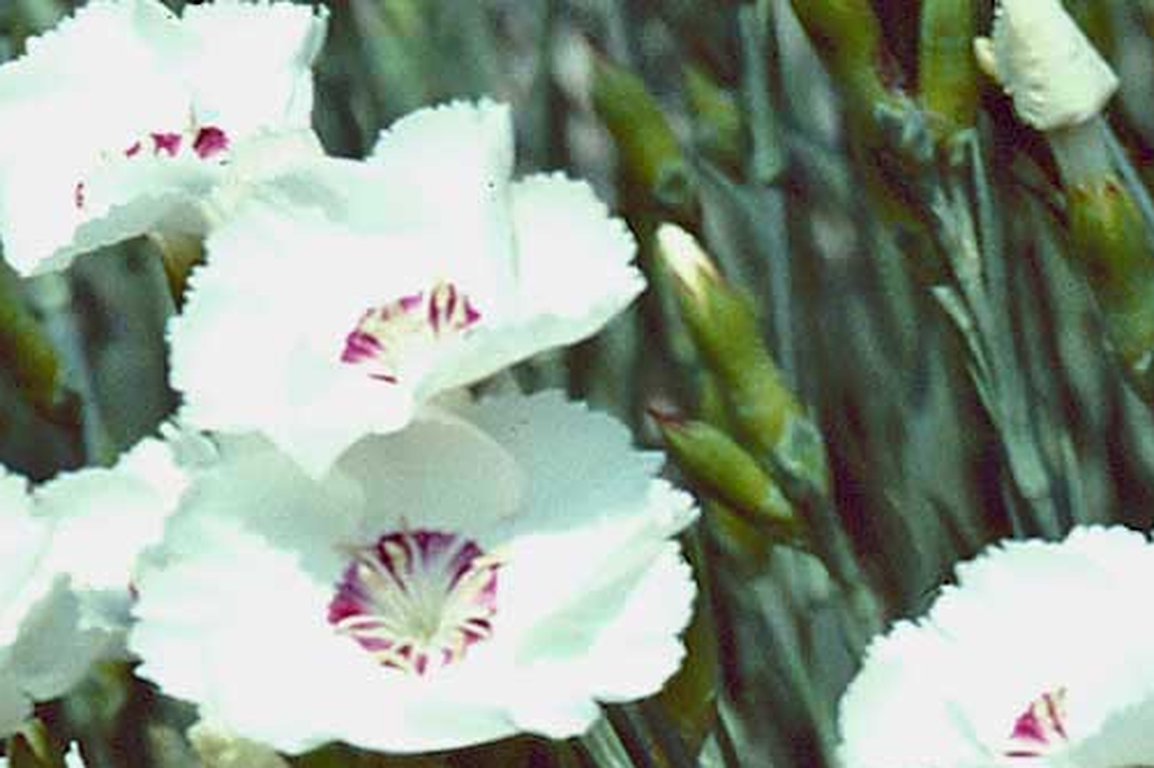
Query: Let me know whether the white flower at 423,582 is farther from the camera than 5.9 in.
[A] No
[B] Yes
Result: [B] Yes
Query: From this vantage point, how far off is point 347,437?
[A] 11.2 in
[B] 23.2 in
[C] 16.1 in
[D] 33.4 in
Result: [A] 11.2 in
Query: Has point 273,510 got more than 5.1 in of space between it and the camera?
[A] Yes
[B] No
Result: [A] Yes
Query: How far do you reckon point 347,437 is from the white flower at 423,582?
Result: 0.5 in.
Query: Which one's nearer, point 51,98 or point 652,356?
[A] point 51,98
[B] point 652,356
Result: [A] point 51,98
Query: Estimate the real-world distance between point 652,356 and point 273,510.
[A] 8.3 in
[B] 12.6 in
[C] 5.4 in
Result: [C] 5.4 in
